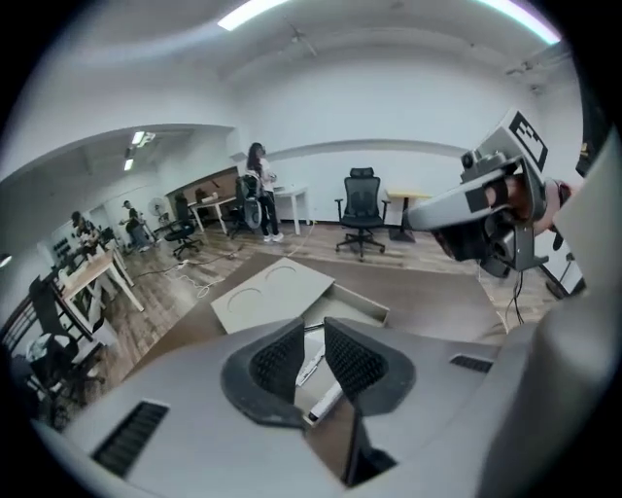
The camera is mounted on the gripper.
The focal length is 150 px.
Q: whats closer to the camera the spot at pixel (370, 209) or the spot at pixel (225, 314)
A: The spot at pixel (225, 314) is closer.
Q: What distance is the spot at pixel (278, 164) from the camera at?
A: That's 2.44 m.
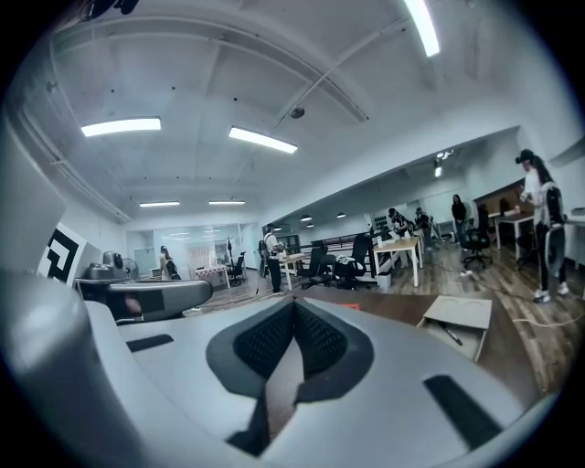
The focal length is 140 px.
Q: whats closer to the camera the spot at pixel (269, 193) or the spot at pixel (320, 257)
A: The spot at pixel (320, 257) is closer.
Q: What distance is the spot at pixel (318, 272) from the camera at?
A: That's 2.58 m.
